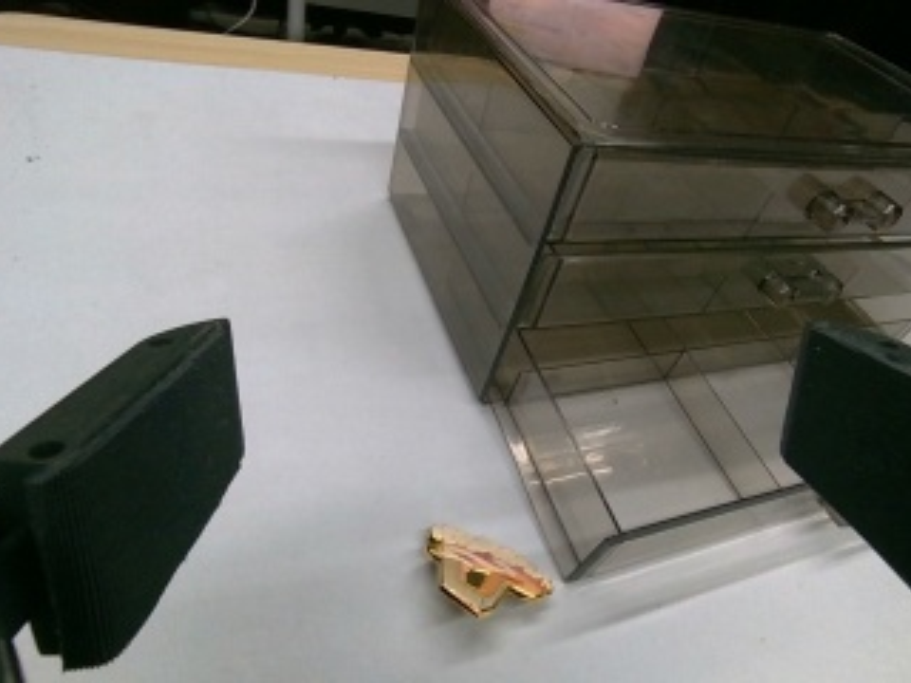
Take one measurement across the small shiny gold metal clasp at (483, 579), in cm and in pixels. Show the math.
Physical span: about 3.1 cm
Edges: (430, 558), (536, 600)
Apparent span = sqrt((536 - 430)^2 + (600 - 558)^2) = 114 px
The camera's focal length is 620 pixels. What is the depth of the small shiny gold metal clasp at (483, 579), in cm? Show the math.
Distance = focal length * physical span / apparent span = 620 * 3.1 / 114 = 16.9 cm
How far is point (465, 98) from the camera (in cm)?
21.5
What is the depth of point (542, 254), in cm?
17.7
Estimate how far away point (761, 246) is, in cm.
21.2
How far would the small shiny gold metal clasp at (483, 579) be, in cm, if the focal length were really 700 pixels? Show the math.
Distance = focal length * physical span / apparent span = 700 * 3.1 / 114 = 19.0 cm
